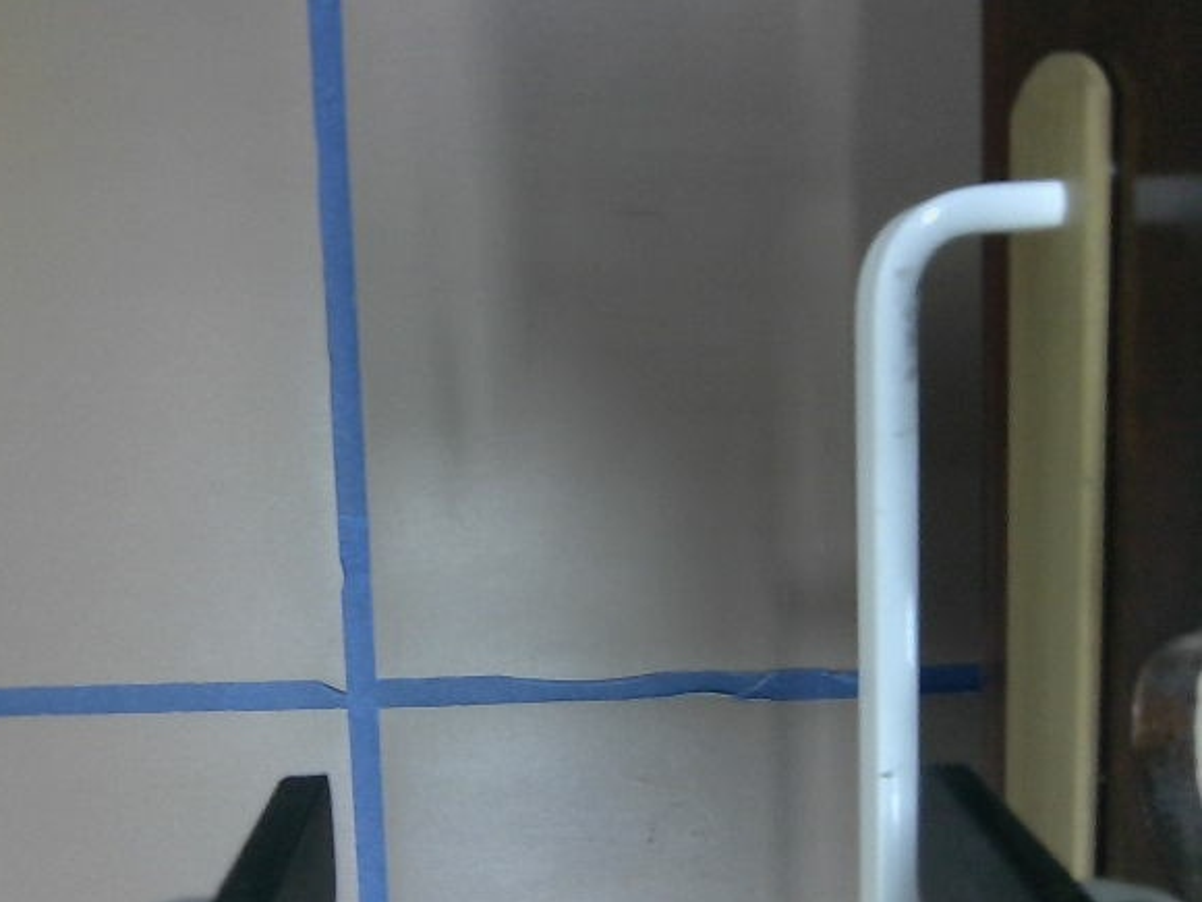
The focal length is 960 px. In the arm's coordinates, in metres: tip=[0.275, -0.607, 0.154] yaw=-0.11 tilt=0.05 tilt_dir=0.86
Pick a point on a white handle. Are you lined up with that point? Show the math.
White handle: at (1006, 206)
Where the gripper would land: (572, 586)
Error right in the image ~ 0.067 m
Error up in the image ~ 0.096 m
Image right, in the arm's axes = (cos(yaw), sin(yaw)) = (cos(-0.11), sin(-0.11)) = (0.994, -0.110)
Image up, in the arm's axes = (-sin(yaw), cos(yaw)) = (0.110, 0.994)
Move = error right * image right + error up * image up = 0.067 * (0.994, -0.110) + 0.096 * (0.110, 0.994) = (0.077, 0.088) m
New position = tip + move = (0.275, -0.607) + (0.077, 0.088) = (0.352, -0.519) m
Distance to move = sqrt(0.077**2 + 0.088**2) = 0.117 m
Lined up (within 0.02 m)? 0.117 >= 0.02, so no
